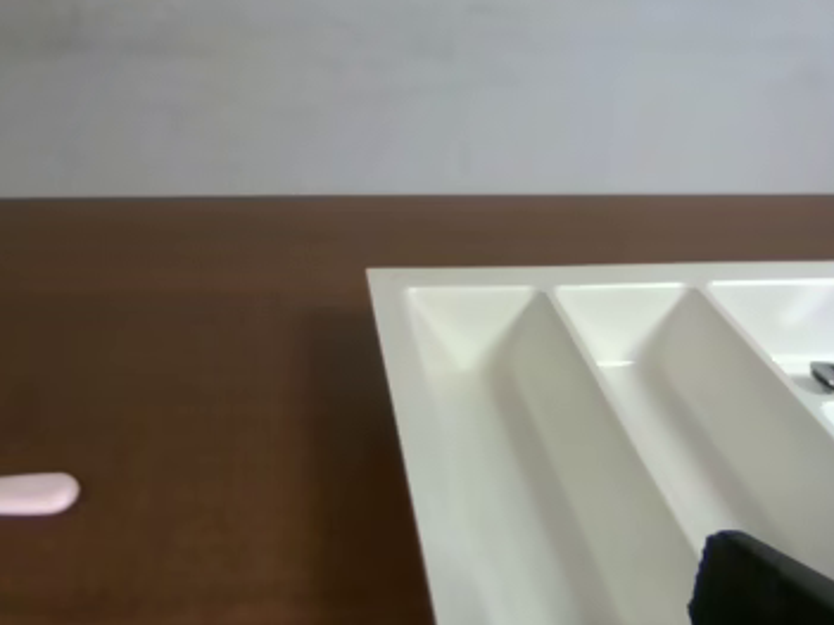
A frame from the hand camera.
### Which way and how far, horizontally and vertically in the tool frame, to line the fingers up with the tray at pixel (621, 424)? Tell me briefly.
Move 11.7 centimetres right and 11.1 centimetres down.

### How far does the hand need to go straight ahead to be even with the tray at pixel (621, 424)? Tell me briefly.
Close to 19.1 centimetres.

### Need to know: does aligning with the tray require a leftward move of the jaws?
nope

